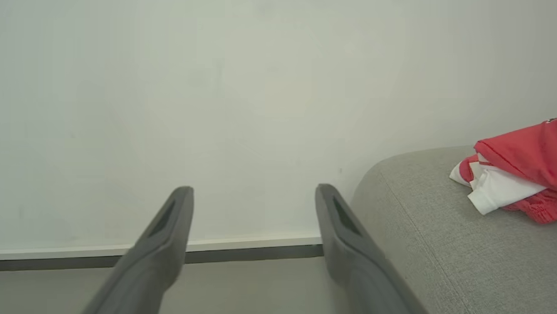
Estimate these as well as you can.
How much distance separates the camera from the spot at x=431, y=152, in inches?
21 inches
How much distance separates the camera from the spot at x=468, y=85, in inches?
24 inches
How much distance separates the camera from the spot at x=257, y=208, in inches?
28 inches
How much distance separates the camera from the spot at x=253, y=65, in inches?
23 inches
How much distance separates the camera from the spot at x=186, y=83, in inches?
23 inches
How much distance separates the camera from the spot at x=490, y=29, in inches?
23 inches
